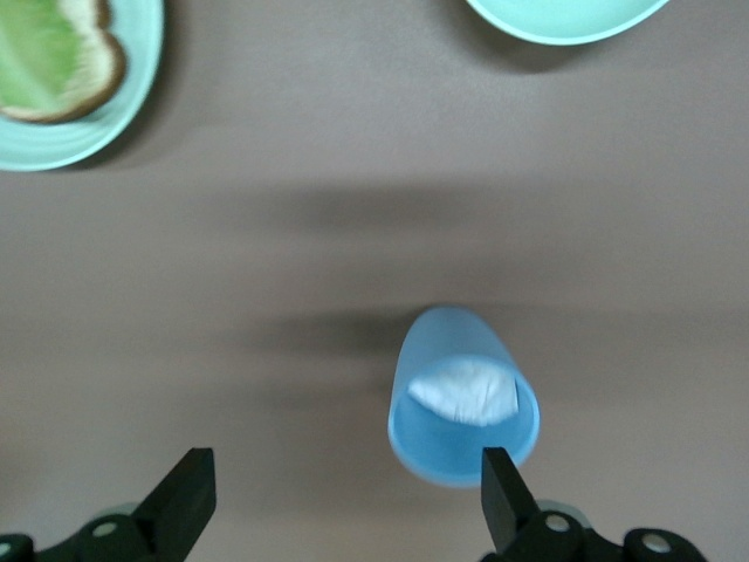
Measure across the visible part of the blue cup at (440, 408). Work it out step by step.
Physical span ≈ 8.1 cm
Endpoints: (390, 441), (513, 361)
Span in the image = √((513 − 390)² + (441 − 361)²) = 147 px
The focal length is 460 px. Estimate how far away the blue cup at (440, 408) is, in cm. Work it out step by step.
Distance from the camera = focal length × physical span ÷ span in the image = 460 × 8.1 ÷ 147 = 25.3 cm
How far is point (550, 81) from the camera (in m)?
0.273
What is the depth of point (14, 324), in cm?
34.3
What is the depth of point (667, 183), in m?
0.290
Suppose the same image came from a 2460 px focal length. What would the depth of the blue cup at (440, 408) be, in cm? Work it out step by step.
Distance from the camera = focal length × physical span ÷ span in the image = 2460 × 8.1 ÷ 147 = 135.6 cm
